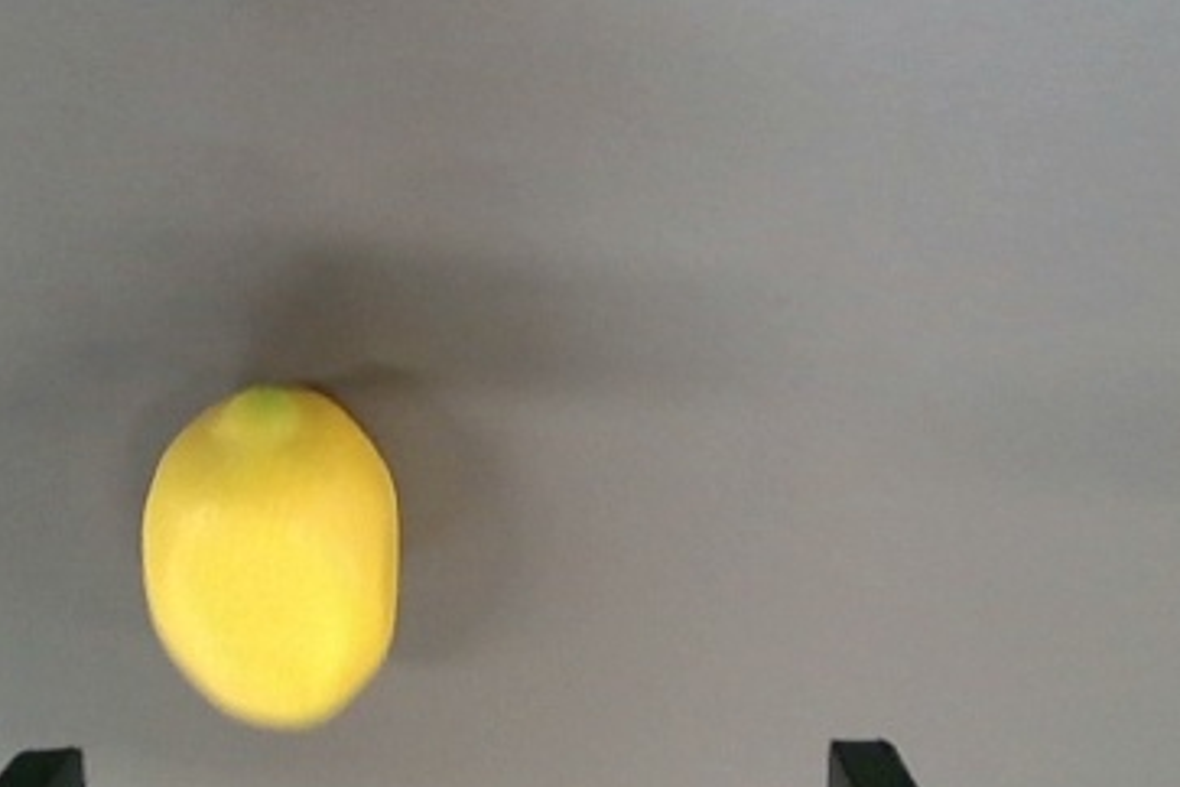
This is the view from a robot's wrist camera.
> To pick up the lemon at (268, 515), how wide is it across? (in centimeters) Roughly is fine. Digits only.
6
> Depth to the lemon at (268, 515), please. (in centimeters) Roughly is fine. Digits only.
30
